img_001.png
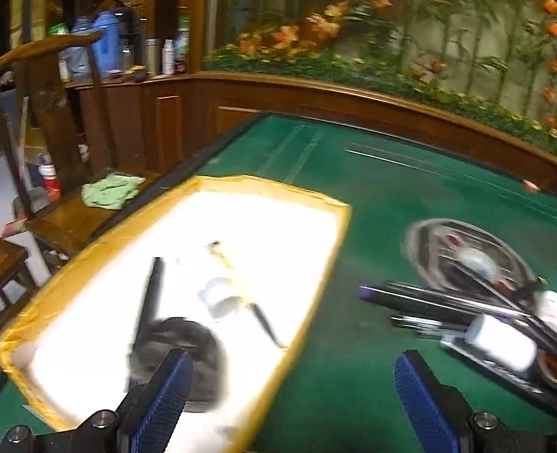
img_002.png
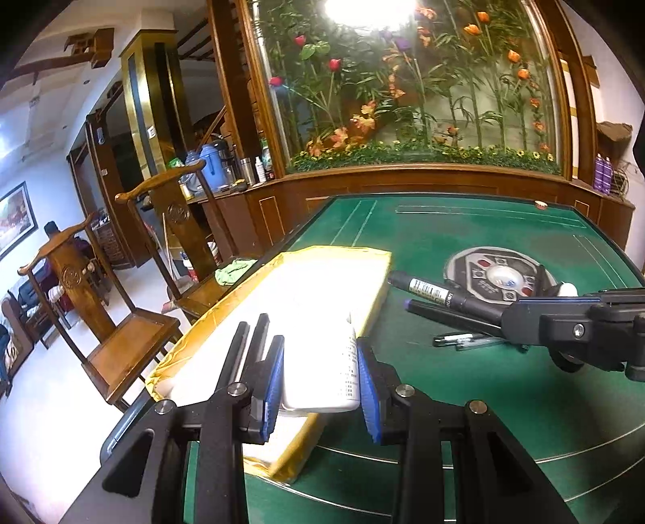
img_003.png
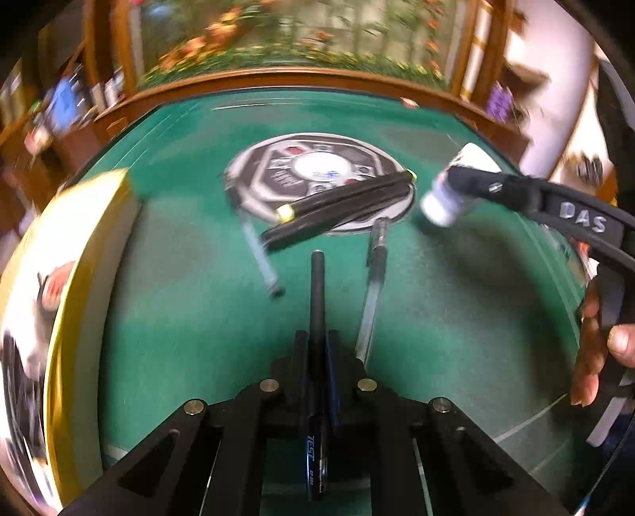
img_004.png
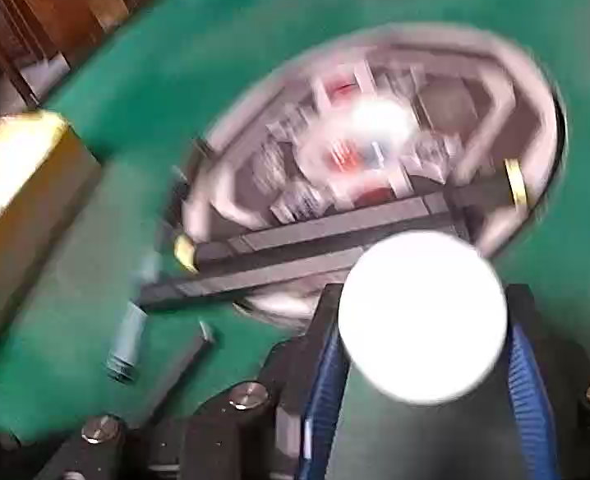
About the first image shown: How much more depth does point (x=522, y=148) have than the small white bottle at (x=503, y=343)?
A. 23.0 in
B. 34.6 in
B

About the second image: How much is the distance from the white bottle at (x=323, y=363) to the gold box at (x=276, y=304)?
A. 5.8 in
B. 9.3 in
B

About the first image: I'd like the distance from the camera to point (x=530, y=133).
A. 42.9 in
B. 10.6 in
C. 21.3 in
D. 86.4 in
A

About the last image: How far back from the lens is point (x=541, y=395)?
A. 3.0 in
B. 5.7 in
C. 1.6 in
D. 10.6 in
A

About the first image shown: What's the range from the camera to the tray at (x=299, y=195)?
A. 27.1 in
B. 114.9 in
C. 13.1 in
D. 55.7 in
C

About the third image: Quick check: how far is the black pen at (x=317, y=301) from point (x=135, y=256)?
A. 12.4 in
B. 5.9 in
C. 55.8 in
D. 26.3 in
B

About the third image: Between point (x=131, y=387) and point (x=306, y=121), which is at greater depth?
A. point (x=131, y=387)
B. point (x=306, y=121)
B

